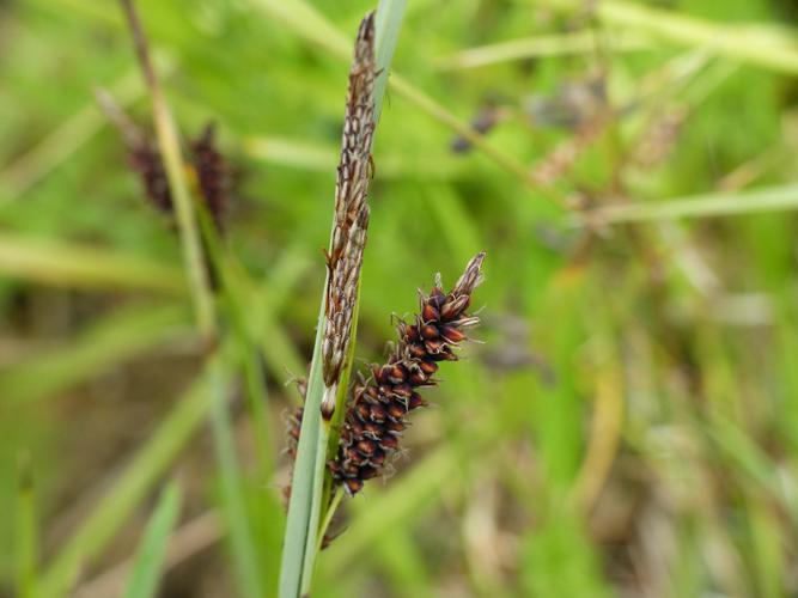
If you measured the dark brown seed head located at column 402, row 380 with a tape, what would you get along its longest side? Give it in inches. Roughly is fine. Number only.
1
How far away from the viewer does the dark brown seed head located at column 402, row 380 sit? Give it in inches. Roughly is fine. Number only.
5
